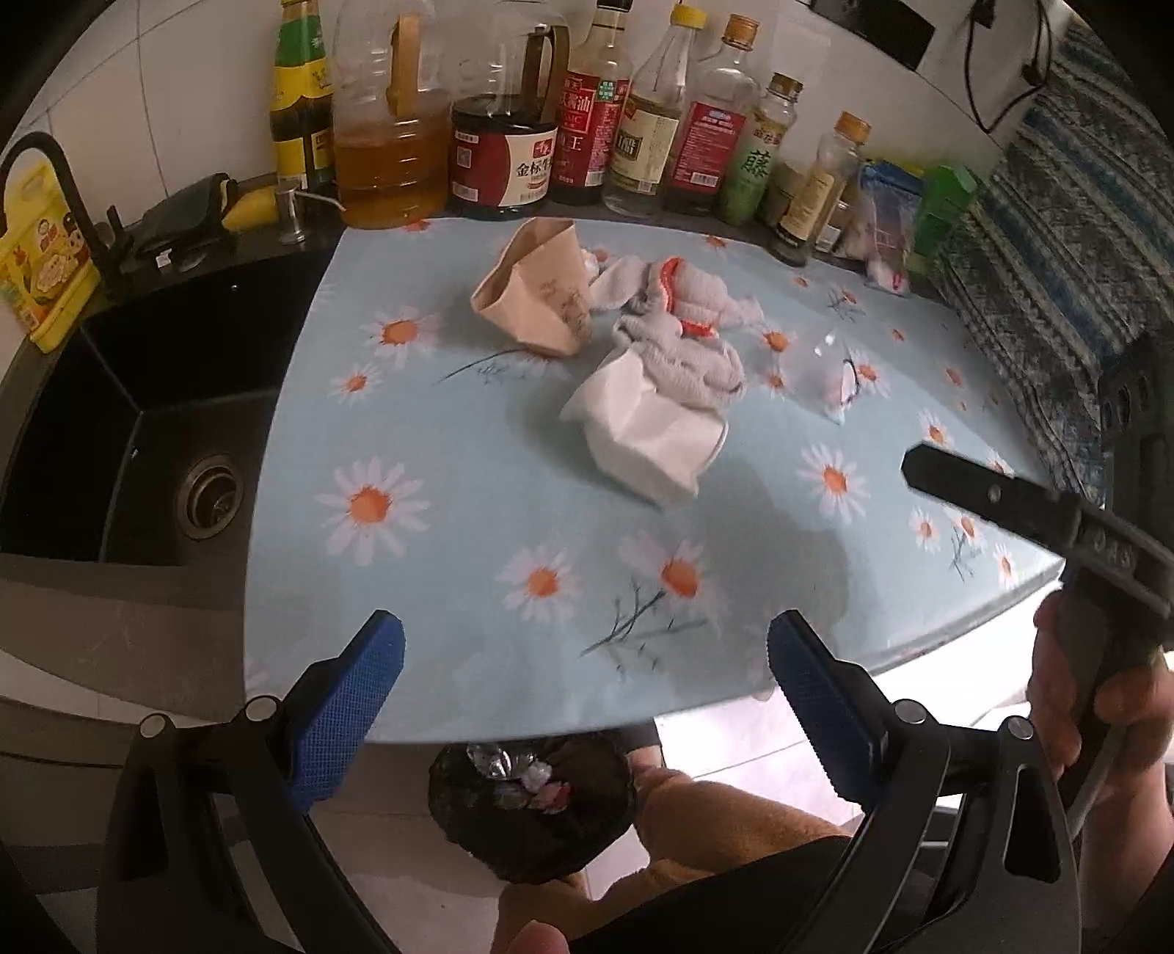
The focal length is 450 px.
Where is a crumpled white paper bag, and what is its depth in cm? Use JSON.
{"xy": [646, 434], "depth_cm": 22.8}
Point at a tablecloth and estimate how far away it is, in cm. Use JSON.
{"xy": [514, 529], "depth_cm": 23.7}
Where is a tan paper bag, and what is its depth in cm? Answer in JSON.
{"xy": [540, 294], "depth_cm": 26.0}
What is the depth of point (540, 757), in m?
0.596
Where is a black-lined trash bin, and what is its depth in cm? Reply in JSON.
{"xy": [533, 812], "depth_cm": 53.3}
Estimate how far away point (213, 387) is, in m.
0.413
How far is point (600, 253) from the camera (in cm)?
36.8
